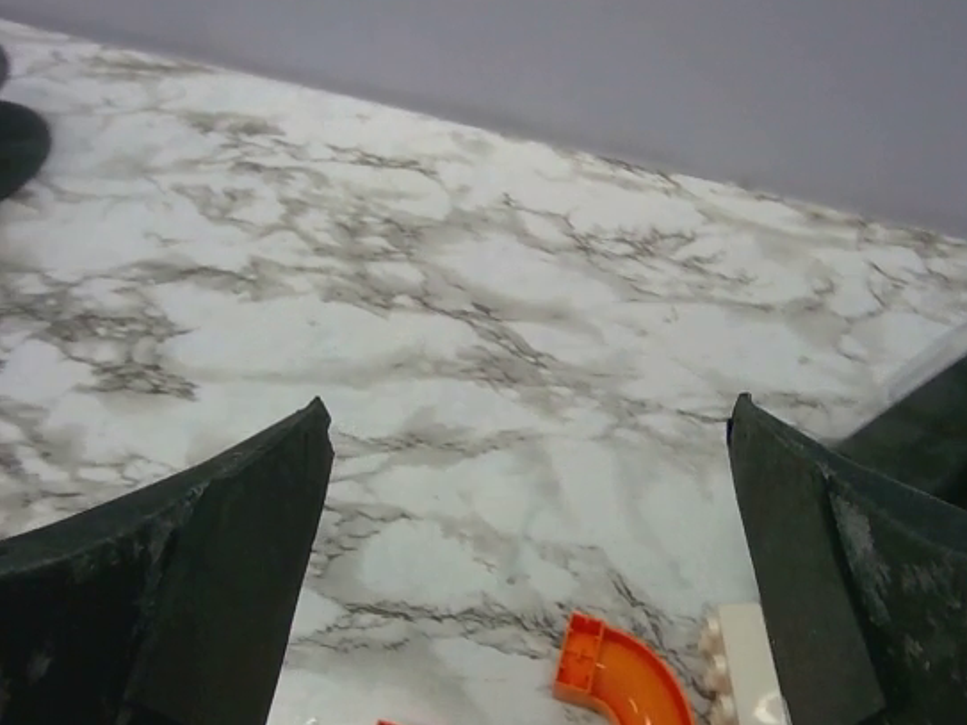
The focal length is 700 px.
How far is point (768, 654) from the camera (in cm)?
28.8
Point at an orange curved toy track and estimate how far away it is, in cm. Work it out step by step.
Position in the image: (609, 672)
Endpoints: (609, 716), (656, 656)
Span in the image = sqrt((656 - 609)^2 + (716 - 656)^2) = 76 px
Real span ≈ 3.2 cm
Depth = focal length * real span / span in the image = 700 * 3.2 / 76 = 29.5 cm
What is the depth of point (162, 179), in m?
0.54
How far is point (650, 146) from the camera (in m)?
0.58
